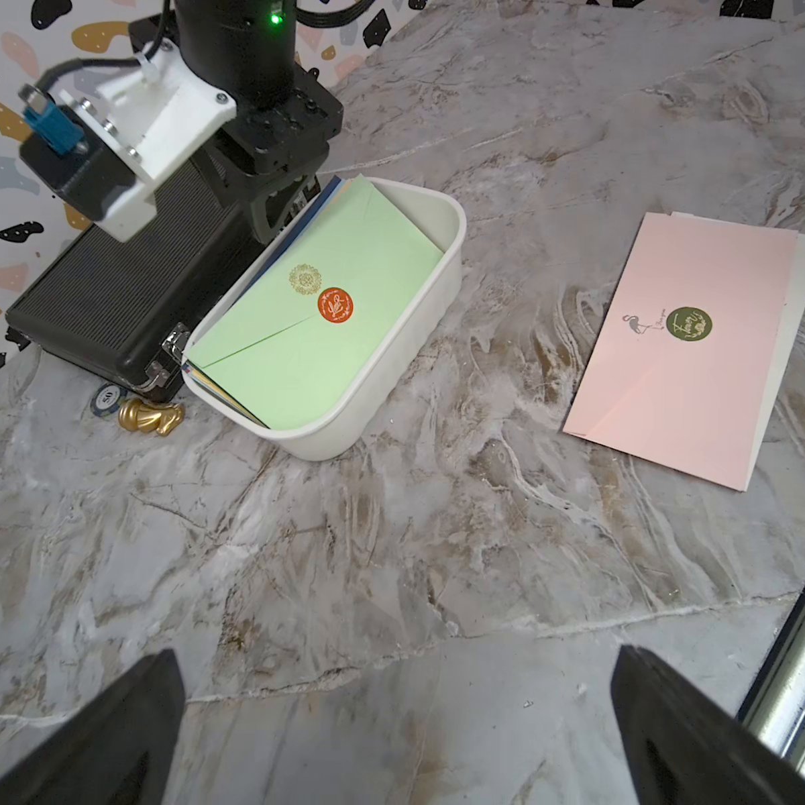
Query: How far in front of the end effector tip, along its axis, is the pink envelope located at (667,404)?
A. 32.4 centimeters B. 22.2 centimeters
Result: B. 22.2 centimeters
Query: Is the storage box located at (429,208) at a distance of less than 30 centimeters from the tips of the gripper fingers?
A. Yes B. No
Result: B. No
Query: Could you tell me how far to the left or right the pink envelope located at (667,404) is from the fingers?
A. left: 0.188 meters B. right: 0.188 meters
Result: B. right: 0.188 meters
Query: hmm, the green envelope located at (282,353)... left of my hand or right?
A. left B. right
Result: A. left
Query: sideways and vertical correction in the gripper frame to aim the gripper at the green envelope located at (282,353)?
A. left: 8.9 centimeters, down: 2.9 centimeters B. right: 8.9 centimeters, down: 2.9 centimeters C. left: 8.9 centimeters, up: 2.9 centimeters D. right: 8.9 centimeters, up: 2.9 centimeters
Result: A. left: 8.9 centimeters, down: 2.9 centimeters
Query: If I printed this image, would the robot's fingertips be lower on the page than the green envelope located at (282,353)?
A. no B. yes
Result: B. yes
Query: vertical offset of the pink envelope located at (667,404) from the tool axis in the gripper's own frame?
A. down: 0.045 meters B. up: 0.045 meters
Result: A. down: 0.045 meters
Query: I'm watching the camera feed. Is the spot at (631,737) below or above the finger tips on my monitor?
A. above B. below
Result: B. below
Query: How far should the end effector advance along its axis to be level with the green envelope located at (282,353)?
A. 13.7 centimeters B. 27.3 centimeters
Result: B. 27.3 centimeters
